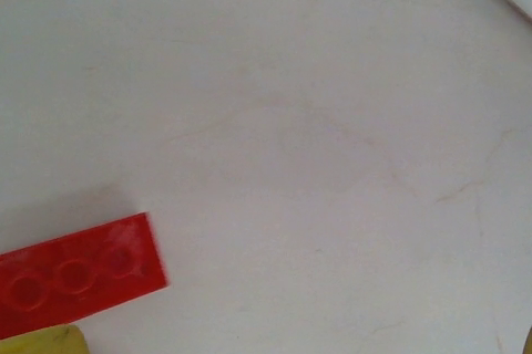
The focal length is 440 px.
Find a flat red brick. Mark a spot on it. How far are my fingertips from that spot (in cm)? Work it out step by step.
Where the fingertips would meet: pixel (304, 347), depth: about 9.4 cm
Flat red brick: pixel (64, 277), depth: about 16.0 cm
Forward = object depth - fingertip depth = 16.0 - 9.4 = 6.6 cm
Right of the fingertips: about -8.8 cm
Down from the fingertips: about -0.1 cm
Straight-line distance = sqrt(forward^2 + right^2 + down^2) = sqrt(6.6^2 + (-8.8)^2 + (-0.1)^2) = 11.0 cm
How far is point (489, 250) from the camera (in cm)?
29.3
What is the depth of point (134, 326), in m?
0.189
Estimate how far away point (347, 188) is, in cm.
24.4
